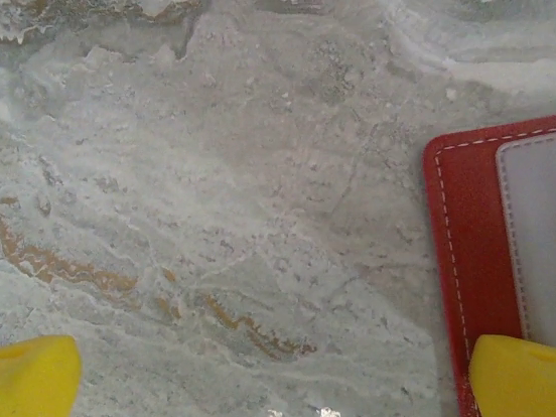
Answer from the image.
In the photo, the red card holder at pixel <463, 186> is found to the right of the gripper.
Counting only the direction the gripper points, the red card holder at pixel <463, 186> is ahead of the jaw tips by 2cm.
